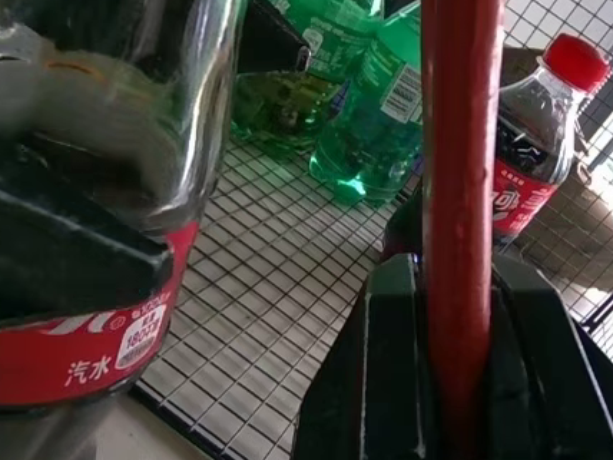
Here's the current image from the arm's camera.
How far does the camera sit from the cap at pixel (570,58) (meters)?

0.249 m

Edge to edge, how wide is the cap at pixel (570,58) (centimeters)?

1.9 cm

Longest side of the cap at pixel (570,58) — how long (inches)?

1.1 in

